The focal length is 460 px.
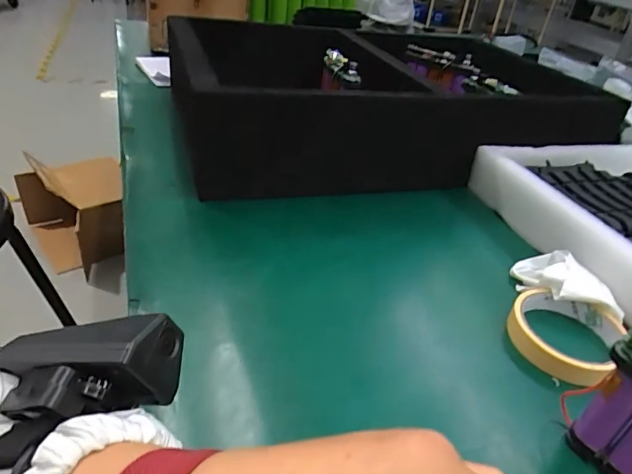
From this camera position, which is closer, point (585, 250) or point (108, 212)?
point (585, 250)

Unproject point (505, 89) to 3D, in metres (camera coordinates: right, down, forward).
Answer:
(0.254, -0.197, 0.618)

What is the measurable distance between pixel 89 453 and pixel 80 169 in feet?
4.828

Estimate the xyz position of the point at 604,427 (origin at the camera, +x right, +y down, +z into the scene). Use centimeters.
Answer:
(17.2, 11.3, 27.2)

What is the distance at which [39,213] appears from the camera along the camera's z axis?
61.85 inches

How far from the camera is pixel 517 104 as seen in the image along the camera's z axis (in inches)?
21.73

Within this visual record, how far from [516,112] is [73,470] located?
0.561 m

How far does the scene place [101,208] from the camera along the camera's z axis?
1.341 metres

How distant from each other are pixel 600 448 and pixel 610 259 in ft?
0.585

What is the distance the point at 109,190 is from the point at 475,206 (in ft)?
3.692

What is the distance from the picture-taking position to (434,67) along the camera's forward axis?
76.0 cm

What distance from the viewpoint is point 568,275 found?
0.394 meters

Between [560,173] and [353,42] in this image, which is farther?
[353,42]

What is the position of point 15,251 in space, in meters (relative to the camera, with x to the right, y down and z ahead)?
(-0.485, 0.024, 0.754)

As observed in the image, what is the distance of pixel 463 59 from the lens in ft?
2.466

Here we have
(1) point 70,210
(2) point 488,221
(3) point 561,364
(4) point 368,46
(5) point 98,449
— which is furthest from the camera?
(1) point 70,210

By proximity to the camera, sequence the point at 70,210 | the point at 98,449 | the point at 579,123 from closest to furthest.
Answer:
the point at 98,449, the point at 579,123, the point at 70,210

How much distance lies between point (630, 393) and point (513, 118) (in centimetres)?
38.4

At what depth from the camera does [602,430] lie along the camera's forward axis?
0.898ft

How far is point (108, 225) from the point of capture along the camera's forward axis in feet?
4.487

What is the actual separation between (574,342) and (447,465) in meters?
0.328

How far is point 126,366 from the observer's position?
0.168m

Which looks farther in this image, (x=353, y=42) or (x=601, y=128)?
(x=353, y=42)
